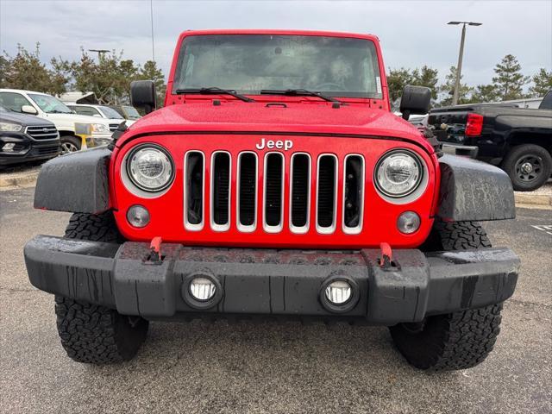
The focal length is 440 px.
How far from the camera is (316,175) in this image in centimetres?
185

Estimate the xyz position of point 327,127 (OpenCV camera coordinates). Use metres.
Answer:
(0.22, -0.35, 1.90)

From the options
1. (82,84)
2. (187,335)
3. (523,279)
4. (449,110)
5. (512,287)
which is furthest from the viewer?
(82,84)

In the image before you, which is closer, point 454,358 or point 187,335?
point 454,358

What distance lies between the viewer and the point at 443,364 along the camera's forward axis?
2.23 m

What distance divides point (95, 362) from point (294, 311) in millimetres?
1234

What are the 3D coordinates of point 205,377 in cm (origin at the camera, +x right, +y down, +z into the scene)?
(-37, 91, 232)

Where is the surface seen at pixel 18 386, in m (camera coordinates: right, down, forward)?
(-1.30, 0.91, 2.20)

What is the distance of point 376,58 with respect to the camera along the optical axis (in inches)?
126

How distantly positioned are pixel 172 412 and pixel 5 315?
1.63m

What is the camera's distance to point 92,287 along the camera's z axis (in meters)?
1.78

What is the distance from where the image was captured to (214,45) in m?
3.22

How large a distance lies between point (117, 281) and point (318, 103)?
1.76 meters

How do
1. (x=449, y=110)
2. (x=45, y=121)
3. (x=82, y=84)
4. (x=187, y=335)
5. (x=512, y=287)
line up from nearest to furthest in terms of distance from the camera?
(x=512, y=287) → (x=187, y=335) → (x=449, y=110) → (x=45, y=121) → (x=82, y=84)

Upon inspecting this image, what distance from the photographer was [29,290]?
3365mm

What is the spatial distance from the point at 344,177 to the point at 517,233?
14.8 ft

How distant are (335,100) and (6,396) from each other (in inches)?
96.9

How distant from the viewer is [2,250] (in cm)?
434

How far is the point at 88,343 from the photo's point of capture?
86.0 inches

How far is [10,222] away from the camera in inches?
215

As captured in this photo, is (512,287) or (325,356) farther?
(325,356)

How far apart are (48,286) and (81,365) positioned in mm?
799

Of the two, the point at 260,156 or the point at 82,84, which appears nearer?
the point at 260,156
